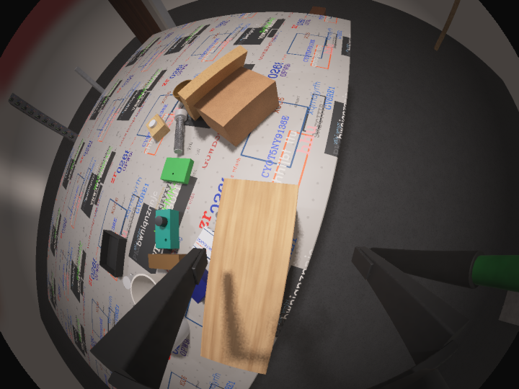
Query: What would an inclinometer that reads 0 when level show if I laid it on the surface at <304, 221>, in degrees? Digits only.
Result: 0
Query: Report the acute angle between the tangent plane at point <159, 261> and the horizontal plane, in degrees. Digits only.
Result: 0
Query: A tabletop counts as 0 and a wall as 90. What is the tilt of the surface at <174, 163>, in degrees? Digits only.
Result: 0
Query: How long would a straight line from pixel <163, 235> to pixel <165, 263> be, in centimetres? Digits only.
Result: 5
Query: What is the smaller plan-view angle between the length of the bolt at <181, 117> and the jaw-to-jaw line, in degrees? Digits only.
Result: 80
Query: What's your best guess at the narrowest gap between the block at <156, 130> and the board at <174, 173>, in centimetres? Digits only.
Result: 8
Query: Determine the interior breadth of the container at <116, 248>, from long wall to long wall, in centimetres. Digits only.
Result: 8
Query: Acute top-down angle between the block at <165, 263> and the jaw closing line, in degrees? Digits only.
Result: 7
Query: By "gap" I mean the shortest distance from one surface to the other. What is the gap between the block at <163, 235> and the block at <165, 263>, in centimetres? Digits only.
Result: 1
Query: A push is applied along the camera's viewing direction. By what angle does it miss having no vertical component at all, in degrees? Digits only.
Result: 73
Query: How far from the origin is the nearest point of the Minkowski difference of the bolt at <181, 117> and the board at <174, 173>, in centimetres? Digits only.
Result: 1
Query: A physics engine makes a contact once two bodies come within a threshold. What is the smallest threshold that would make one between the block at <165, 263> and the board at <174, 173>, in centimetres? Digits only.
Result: 14
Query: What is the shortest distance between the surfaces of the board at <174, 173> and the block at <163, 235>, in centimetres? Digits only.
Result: 6
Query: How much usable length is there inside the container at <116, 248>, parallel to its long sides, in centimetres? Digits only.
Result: 9
